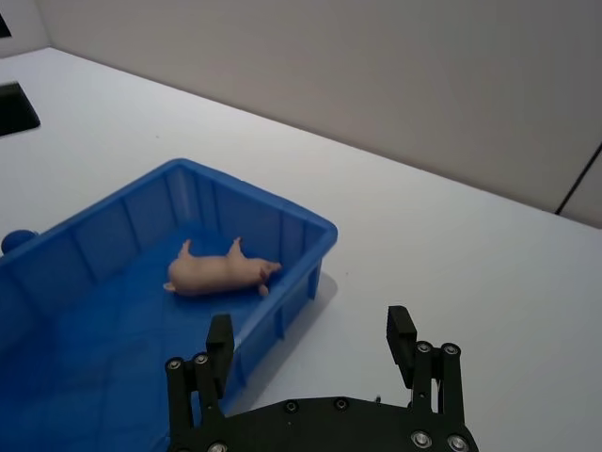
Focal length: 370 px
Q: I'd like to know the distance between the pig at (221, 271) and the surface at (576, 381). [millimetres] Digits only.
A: 287
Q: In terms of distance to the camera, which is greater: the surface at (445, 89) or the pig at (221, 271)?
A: surface at (445, 89)
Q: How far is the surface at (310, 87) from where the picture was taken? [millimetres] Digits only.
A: 517
